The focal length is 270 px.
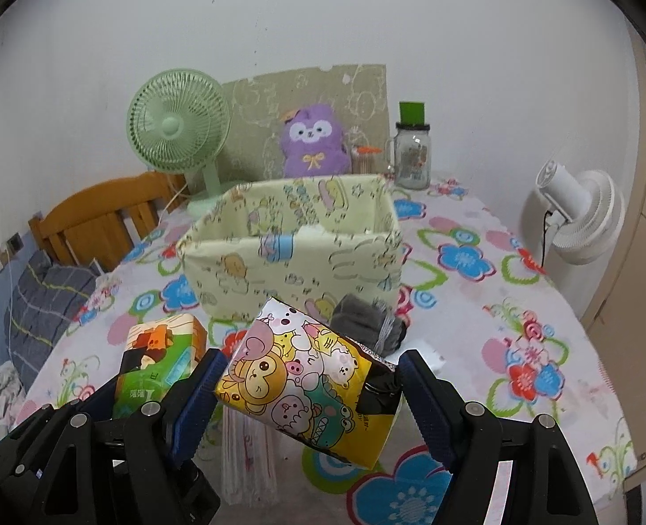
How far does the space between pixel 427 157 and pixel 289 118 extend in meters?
0.312

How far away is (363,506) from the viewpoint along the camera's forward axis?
119 mm

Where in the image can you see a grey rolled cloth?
(371, 322)

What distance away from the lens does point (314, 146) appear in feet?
1.718

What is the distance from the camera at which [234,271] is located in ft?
0.729

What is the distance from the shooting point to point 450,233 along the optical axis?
1.248 feet

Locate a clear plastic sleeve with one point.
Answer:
(249, 448)

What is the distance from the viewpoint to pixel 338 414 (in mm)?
91

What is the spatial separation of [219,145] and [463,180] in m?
0.606

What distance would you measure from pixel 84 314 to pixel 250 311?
0.312 m

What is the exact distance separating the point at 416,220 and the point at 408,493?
0.379m

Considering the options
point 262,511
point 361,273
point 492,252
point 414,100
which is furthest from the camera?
point 414,100

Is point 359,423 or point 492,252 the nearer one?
point 359,423

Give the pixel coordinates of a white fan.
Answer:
(581, 208)

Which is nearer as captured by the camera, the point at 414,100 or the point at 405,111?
the point at 405,111

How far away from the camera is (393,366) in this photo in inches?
4.46

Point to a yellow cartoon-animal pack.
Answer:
[311, 381]

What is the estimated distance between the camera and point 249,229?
35.9 cm

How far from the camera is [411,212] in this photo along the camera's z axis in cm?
44.8

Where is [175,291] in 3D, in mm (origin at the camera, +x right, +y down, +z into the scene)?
(-197, 37, 327)

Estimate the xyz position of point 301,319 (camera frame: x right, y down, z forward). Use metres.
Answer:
(-0.009, 0.024, 0.113)
